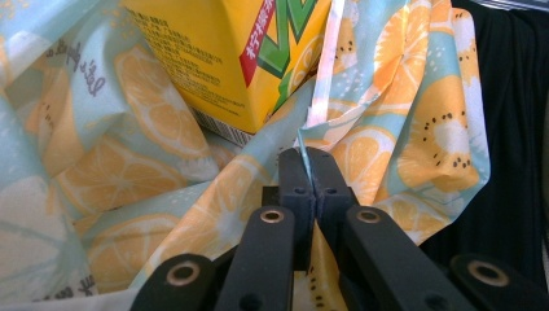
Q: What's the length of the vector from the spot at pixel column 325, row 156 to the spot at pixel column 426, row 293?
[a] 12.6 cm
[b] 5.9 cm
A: b
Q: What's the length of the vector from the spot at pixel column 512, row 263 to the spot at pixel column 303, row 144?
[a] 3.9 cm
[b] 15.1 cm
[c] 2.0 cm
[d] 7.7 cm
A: b
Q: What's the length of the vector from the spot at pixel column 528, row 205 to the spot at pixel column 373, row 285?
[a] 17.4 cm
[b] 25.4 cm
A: a
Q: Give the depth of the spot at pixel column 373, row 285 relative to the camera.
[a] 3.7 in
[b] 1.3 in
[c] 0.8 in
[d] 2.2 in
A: d
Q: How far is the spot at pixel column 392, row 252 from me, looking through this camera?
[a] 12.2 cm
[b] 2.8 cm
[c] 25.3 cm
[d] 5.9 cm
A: d
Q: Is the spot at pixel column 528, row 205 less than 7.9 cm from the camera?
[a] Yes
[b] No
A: b
